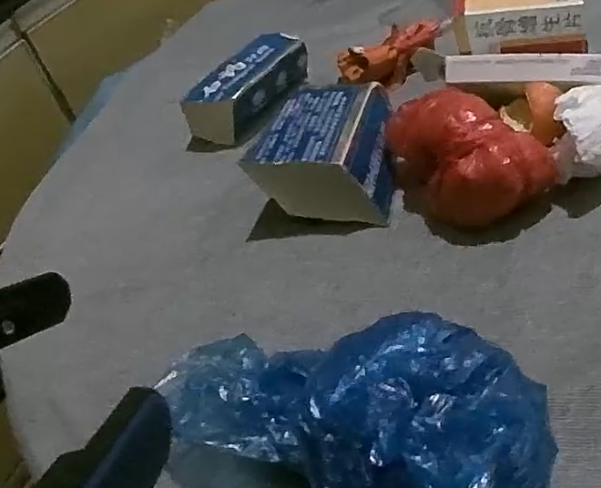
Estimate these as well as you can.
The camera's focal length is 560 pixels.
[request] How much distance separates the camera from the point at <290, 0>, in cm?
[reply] Depth: 51.5 centimeters.
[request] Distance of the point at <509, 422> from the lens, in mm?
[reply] Estimated at 125 millimeters.
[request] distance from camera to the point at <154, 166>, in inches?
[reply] 15.2 inches or so.
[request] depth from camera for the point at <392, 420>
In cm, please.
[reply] The point at <392, 420> sits about 12.8 centimeters away.
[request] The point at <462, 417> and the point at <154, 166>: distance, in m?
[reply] About 0.313 meters apart.
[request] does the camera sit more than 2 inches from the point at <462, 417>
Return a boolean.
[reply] True
